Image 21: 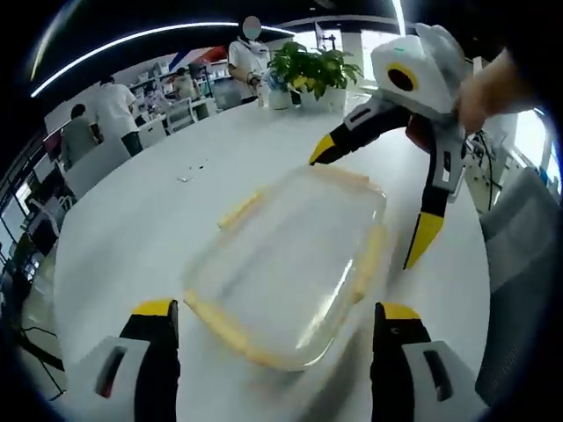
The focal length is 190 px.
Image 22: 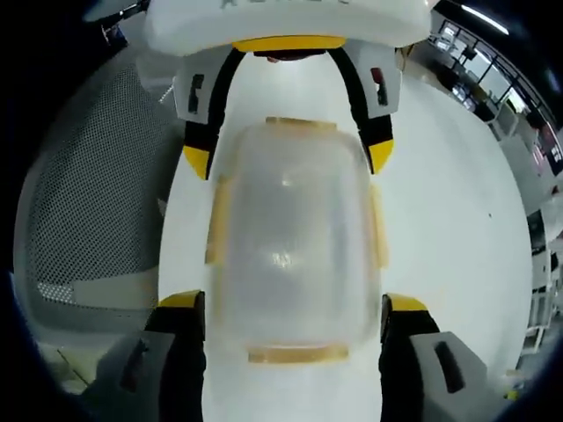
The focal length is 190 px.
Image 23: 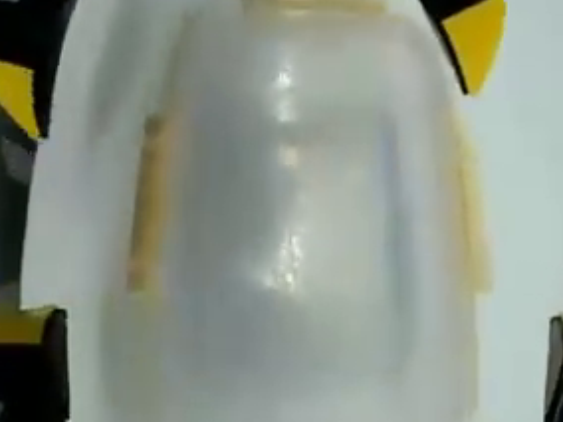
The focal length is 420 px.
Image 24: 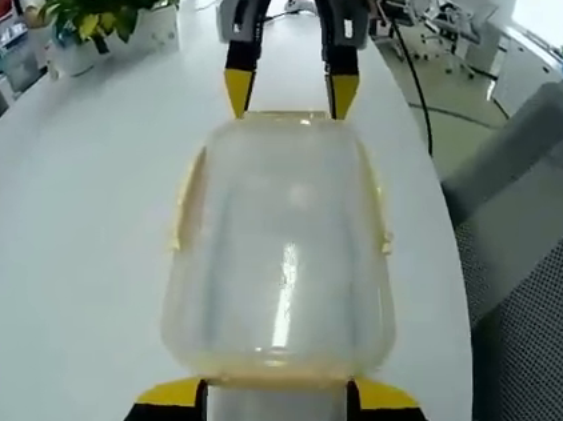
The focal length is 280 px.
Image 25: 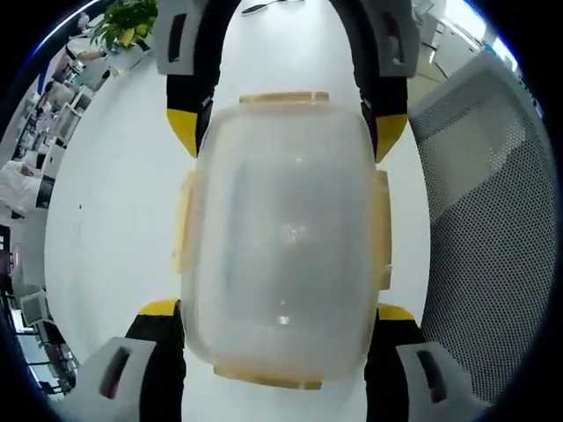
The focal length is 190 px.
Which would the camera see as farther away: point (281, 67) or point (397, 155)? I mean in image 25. point (281, 67)
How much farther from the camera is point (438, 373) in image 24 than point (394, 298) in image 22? 6.7 cm
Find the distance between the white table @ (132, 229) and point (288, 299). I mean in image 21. 30.4 cm
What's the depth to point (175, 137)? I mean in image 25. 20.8 cm
